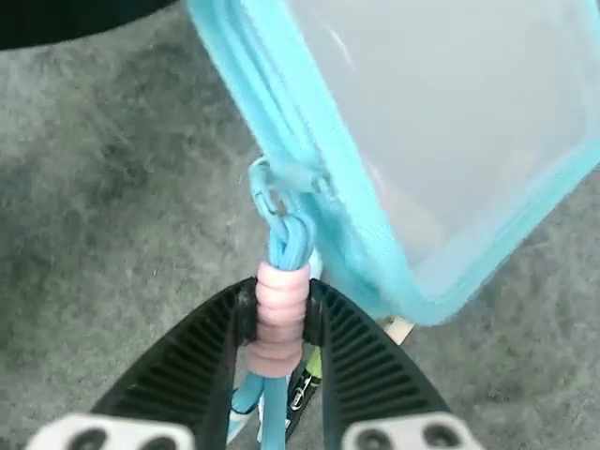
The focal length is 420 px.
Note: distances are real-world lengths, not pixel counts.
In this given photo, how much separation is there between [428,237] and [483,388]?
9.5cm

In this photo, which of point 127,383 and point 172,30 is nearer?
point 127,383

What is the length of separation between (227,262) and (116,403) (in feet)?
0.478

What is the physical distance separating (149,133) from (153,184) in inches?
1.02

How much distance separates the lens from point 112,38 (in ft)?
0.697

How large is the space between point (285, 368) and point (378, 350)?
4.2 centimetres

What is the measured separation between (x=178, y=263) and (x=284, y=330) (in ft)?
0.364

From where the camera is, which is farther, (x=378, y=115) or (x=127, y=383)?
(x=378, y=115)

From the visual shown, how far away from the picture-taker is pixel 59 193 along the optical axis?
0.214 metres

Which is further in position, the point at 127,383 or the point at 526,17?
the point at 526,17

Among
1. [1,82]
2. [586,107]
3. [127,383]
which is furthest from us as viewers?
[586,107]

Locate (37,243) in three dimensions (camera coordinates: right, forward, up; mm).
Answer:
(-137, 215, -9)

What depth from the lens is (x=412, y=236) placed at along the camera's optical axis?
23.0 cm

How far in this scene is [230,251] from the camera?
0.737 ft

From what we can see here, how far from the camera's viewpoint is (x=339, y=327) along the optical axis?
11.1 centimetres

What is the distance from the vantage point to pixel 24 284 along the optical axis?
21.5 cm

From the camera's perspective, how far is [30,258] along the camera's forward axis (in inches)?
8.45

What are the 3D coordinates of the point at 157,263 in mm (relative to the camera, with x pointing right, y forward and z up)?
(-79, 221, -20)

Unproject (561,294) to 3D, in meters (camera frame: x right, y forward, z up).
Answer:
(0.147, 0.247, -0.040)

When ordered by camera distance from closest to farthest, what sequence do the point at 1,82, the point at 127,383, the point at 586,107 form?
the point at 127,383 < the point at 1,82 < the point at 586,107

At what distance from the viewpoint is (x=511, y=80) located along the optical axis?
9.35 inches

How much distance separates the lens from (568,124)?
0.797 ft

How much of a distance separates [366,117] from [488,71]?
0.077 metres
